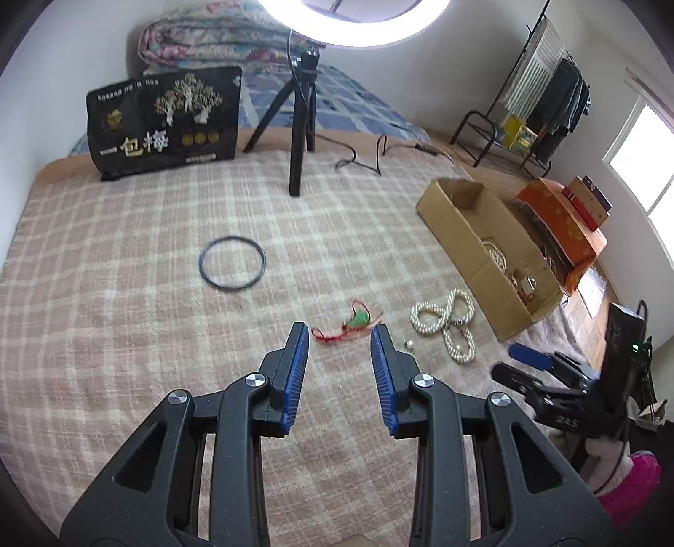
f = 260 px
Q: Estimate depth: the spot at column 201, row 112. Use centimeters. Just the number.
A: 27.6
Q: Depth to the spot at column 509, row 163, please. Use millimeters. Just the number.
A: 2179
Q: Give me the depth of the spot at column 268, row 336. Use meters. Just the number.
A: 0.218
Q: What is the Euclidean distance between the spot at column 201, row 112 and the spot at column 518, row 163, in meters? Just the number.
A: 3.259
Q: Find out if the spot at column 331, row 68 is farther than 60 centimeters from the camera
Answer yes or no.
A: Yes
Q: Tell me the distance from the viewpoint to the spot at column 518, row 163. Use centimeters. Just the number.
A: 234.4
